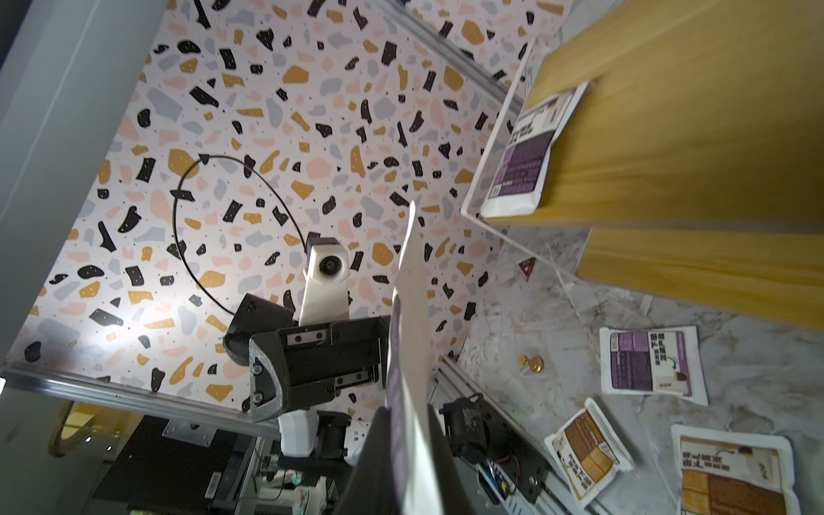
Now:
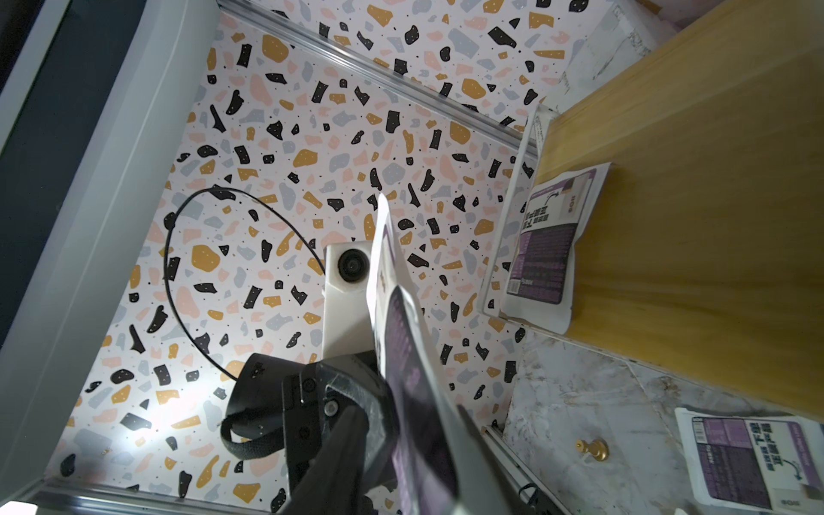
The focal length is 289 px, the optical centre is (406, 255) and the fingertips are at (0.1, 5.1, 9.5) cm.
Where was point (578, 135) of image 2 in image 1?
[567, 65]
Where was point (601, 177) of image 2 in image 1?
[580, 92]
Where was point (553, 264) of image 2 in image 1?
[532, 163]
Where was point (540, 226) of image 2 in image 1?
[524, 139]
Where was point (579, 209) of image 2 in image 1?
[559, 118]
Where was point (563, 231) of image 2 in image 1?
[543, 138]
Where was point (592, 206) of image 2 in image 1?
[570, 114]
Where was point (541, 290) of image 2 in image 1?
[519, 186]
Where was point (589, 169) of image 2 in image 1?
[571, 88]
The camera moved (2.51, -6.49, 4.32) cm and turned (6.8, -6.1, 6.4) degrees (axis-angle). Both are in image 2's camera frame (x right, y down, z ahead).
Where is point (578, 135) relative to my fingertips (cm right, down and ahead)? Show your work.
Same point in image 1: (567, 65)
Lens distortion: small, but non-square pixels can throw off triangulation
Depth by eye ≈ 25.0 cm
Right of the camera ≈ 15.0 cm
Down from the camera ≈ -9.7 cm
Offset = (right, down, depth) - fingertips = (15.0, -9.7, 25.0) - (0.1, 5.1, 9.5) = (14.9, -14.8, 15.5) cm
Between the fingers? no
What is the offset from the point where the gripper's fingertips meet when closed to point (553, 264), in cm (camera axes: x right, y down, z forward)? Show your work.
Same point in image 1: (532, 163)
Lens distortion: small, but non-square pixels can throw off triangulation
Depth by eye ≈ 20.5 cm
Right of the camera = (x - centre x) × depth / focal length = (553 - 406) × 20.5 / 289 = 10.4 cm
Down from the camera = (y - centre y) × depth / focal length = (264 - 255) × 20.5 / 289 = 0.6 cm
Offset = (right, down, depth) - fingertips = (10.4, 0.6, 20.5) - (0.1, 5.1, 9.5) = (10.3, -4.5, 11.0) cm
Between the fingers? no
